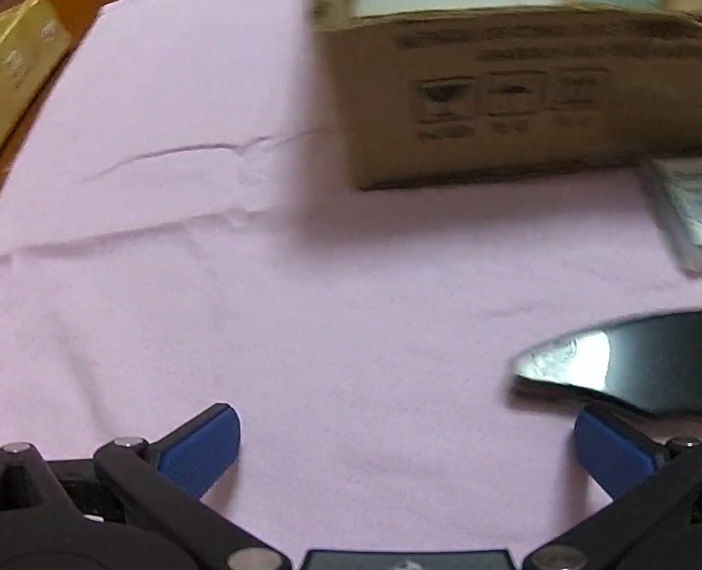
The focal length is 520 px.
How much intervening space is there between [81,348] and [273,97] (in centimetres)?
14.9

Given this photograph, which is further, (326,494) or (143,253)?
(143,253)

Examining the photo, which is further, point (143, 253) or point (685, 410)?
point (143, 253)

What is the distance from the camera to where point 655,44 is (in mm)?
140

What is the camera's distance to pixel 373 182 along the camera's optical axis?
0.20 metres

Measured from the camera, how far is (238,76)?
0.26 m

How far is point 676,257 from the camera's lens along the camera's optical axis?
0.547ft

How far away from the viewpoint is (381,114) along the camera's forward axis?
17.0 cm

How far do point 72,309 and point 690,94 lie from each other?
263mm

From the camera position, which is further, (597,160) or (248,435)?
(597,160)

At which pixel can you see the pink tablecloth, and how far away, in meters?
(205,251), 0.200 meters

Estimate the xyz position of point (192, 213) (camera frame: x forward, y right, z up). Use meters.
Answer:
(0.212, -0.068, 0.030)

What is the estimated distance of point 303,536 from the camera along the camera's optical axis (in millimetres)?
139

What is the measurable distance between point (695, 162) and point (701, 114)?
0.070 feet

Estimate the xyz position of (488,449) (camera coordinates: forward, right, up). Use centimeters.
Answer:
(14.5, 4.0, -4.9)

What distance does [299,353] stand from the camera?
0.17 m

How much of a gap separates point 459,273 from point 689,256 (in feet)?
0.29

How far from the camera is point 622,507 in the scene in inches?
2.65
